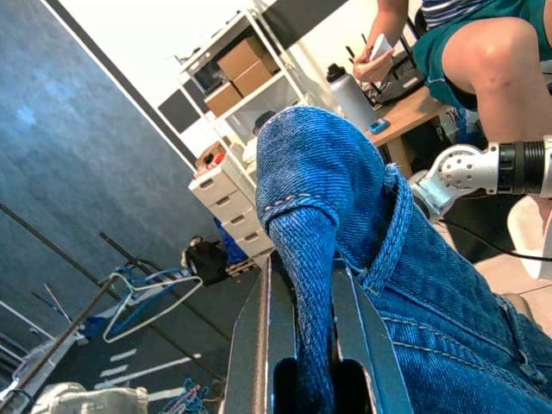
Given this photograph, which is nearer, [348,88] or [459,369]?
[459,369]

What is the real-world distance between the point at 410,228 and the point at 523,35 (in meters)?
0.679

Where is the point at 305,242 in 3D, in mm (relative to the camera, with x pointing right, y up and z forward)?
(6, -8, 78)

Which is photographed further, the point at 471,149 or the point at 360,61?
the point at 360,61

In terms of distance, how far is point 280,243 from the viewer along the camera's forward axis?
82 mm

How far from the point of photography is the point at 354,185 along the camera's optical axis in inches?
4.22

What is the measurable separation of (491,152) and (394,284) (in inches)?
14.06

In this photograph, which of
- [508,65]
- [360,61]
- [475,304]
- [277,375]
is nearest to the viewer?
[277,375]

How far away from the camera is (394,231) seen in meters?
0.119

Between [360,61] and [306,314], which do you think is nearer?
[306,314]

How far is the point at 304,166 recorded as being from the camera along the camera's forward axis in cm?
9.1

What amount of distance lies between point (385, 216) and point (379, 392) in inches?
2.80

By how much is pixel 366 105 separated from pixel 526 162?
759 mm

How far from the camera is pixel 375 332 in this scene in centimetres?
6.9

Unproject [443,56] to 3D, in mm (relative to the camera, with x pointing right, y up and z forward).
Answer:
(393, 353, 819)

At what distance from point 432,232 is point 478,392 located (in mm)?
67

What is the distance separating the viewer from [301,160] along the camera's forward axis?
9.2cm

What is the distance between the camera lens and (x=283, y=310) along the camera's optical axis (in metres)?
0.075

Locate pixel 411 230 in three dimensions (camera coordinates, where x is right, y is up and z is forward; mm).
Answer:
(52, -10, 136)

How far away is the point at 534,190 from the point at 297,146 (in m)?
0.414

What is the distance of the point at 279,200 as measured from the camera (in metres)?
0.086

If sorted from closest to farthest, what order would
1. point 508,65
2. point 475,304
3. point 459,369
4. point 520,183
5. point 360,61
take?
point 459,369
point 475,304
point 520,183
point 508,65
point 360,61

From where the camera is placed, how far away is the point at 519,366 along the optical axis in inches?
8.27
